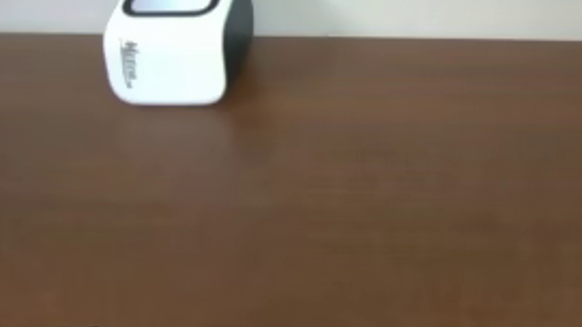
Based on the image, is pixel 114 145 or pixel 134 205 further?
pixel 114 145

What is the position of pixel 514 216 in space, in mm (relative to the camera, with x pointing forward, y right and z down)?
(388, 128, 31)

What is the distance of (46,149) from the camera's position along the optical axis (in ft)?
1.72

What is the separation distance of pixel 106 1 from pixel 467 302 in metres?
0.48

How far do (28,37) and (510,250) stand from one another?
0.53 m

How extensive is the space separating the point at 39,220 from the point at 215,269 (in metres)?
0.12

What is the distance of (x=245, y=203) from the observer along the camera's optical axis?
0.44 m

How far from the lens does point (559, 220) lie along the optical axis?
378mm

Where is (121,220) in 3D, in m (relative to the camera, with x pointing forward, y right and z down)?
(0.439, -0.095, 0.032)

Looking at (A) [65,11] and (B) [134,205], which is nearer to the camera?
(B) [134,205]

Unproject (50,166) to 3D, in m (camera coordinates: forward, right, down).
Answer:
(0.504, -0.154, 0.001)

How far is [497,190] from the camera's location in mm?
411

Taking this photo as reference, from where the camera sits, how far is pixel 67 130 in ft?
1.79

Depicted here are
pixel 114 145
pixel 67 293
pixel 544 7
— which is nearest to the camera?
pixel 67 293

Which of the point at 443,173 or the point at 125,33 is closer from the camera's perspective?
the point at 443,173

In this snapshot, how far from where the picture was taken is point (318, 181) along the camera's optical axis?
446 millimetres

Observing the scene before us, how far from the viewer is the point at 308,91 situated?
55.4 centimetres

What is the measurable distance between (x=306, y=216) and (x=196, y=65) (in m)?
0.17

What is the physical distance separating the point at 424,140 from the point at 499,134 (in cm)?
5.3

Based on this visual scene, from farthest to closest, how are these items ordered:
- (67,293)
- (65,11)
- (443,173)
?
(65,11) → (443,173) → (67,293)

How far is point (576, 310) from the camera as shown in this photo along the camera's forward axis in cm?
32.1

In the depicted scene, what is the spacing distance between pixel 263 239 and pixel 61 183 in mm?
153

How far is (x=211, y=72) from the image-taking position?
533mm
